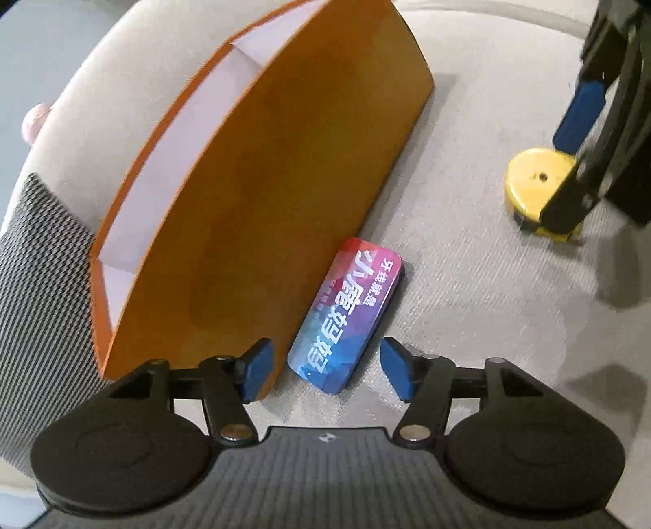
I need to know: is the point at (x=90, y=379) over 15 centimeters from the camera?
Yes
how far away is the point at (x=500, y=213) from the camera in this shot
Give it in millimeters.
The point at (x=500, y=213) sits about 160 millimeters away.
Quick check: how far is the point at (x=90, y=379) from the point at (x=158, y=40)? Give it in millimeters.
roughly 415 millimeters
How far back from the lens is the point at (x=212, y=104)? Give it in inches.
10.7 inches from the camera.
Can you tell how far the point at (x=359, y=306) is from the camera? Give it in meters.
Its depth is about 0.171 meters.
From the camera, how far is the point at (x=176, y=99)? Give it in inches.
The camera is 9.6 inches from the point at (x=176, y=99).
